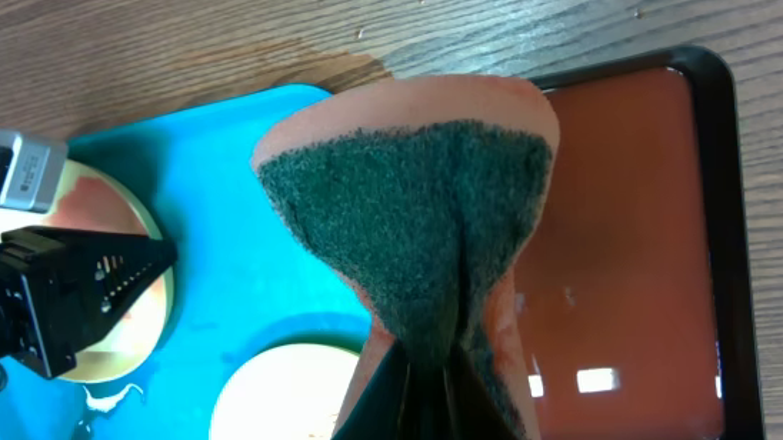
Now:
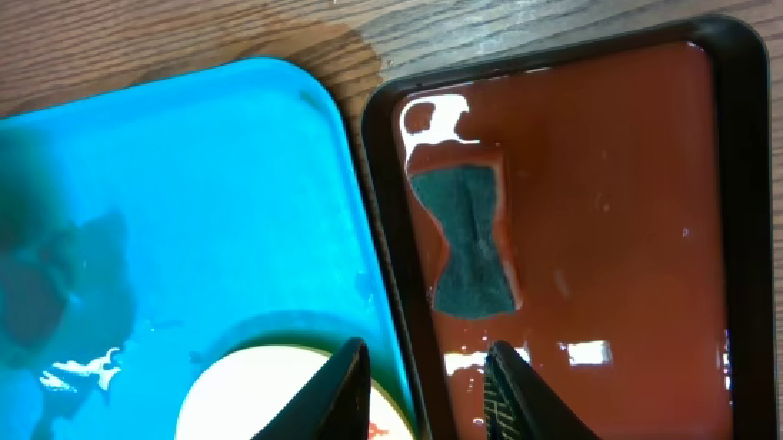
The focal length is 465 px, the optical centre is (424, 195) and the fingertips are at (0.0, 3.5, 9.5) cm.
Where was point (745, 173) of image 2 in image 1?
[721, 182]
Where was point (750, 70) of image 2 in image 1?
[720, 92]
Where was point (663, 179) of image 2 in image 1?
[652, 189]
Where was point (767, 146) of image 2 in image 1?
[738, 158]
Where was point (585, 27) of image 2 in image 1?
[578, 56]
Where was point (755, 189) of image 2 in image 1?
[730, 196]
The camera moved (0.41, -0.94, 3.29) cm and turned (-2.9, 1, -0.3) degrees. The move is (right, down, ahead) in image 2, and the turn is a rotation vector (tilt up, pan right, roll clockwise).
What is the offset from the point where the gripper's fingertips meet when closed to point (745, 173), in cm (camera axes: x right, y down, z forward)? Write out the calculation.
Same point in image 1: (721, 182)
Lens distortion: small
Without the rotation = (721, 182) rotated by (2.9, -1, 0.3) degrees = (711, 160)
Shift in x = 711 − 745 = -34 px
Pixels from centre = 711 − 424 = 287 px
Depth = (focal length × move right − pixels from centre × move ahead) / shift = (465 × 0.41 − 287 × 3.29) / (-34) = (190.65 − 944.23) / (-34) = -753.58 / (-34) = 22.2 cm
Right of the camera ≈ 15.5 cm
Down from the camera ≈ -1.0 cm
Offset = (right, down, depth) − fingertips = (15.5, -1.0, 22.2) − (0.0, 3.5, 9.5) = (15.5, -4.5, 12.7) cm
Is that point where the fingertips would close? no
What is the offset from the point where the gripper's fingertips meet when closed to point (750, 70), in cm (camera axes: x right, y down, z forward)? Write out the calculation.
Same point in image 1: (720, 92)
Lens distortion: small
Without the rotation = (720, 92) rotated by (2.9, -1, 0.3) degrees = (713, 70)
Shift in x = 713 − 750 = -37 px
Pixels from centre = 713 − 424 = 289 px
Depth = (focal length × move right − pixels from centre × move ahead) / shift = (465 × 0.41 − 289 × 3.29) / (-37) = (190.65 − 950.81) / (-37) = -760.16 / (-37) = 20.5 cm
Right of the camera ≈ 14.6 cm
Down from the camera ≈ -5.6 cm
Offset = (right, down, depth) − fingertips = (14.6, -5.6, 20.5) − (0.0, 3.5, 9.5) = (14.6, -9.1, 11.0) cm
Is that point where the fingertips would close? no
